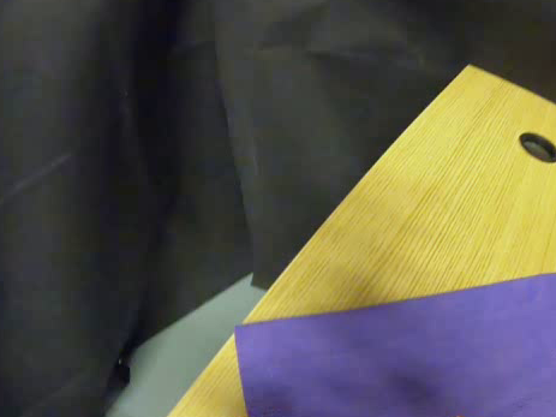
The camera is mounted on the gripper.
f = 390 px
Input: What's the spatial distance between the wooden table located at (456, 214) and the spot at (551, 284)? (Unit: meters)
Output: 0.11 m.
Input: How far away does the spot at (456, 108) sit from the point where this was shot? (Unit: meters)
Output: 0.44 m.
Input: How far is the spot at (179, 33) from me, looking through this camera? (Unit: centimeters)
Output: 58 cm.
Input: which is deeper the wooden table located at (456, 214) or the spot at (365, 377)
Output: The wooden table located at (456, 214).
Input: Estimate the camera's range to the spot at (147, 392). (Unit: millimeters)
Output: 1028 mm.
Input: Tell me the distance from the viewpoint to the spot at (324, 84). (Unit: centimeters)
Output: 65 cm.
